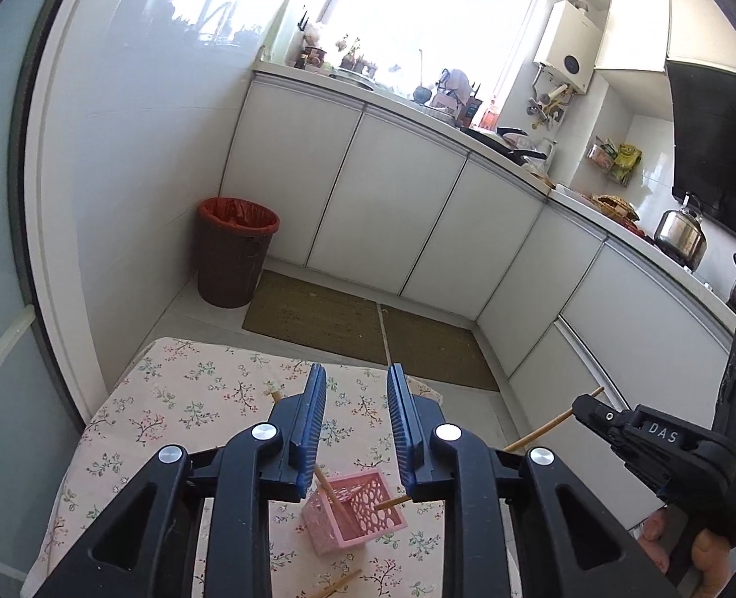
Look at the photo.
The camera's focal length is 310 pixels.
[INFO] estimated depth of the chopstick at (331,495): 264 millimetres
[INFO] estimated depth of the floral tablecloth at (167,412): 342 millimetres
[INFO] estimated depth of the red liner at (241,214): 975 millimetres
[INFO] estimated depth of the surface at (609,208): 1026 millimetres
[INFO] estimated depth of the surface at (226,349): 478 millimetres
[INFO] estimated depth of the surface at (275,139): 919 millimetres
